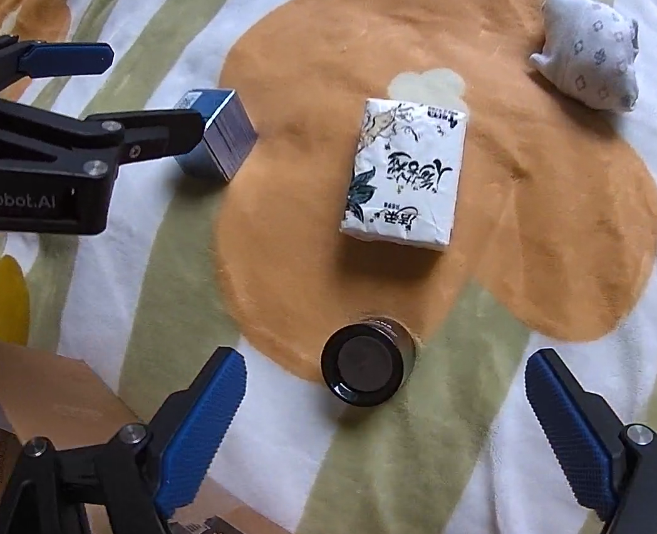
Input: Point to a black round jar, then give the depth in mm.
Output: (367, 366), 150 millimeters
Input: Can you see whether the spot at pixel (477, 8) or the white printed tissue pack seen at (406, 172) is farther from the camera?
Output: Probably the spot at pixel (477, 8).
